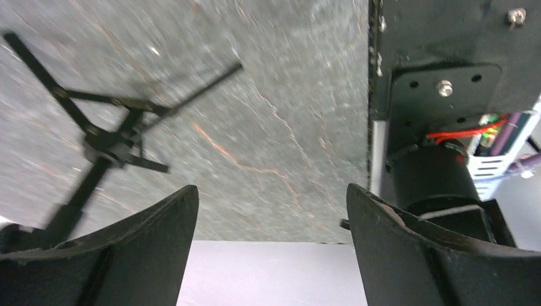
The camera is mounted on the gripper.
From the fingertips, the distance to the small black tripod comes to 13.7 cm.
